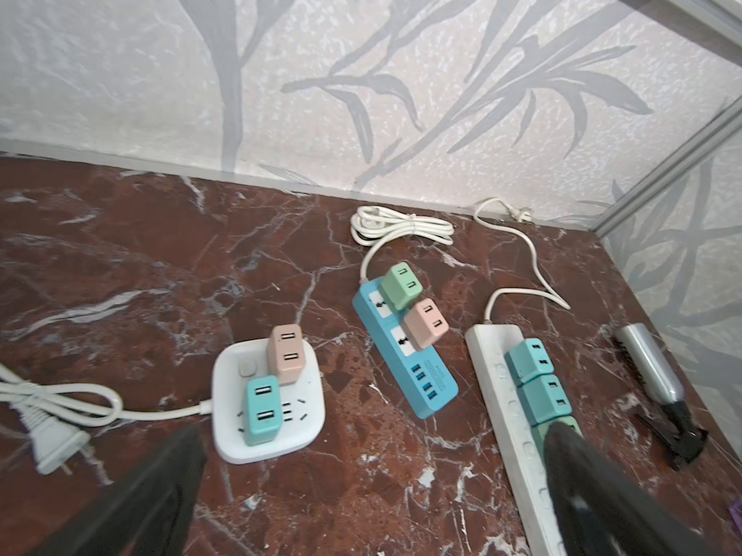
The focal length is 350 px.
For someone facing the camera, would it be right to tell them the teal plug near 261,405 is on their right compared to the blue power strip?
A) yes
B) no
A
If the photo were rotated 180 degrees, would the blue power strip be to the left or right of the round white socket block near 302,396?
A) left
B) right
A
